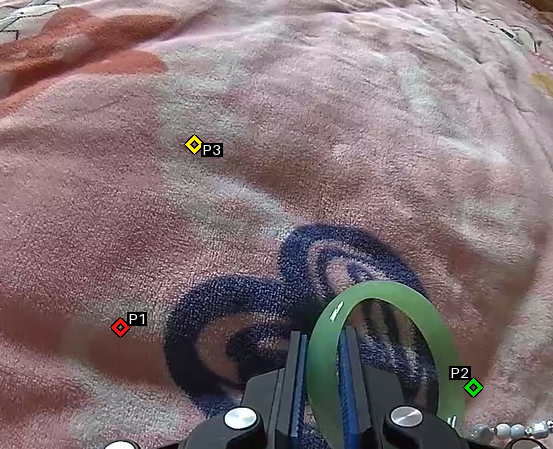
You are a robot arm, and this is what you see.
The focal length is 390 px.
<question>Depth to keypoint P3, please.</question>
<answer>19.3 cm.</answer>
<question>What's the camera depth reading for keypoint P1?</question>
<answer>13.5 cm.</answer>
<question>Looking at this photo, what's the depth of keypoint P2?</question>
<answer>15.3 cm.</answer>
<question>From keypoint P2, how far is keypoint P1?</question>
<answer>15.5 cm.</answer>
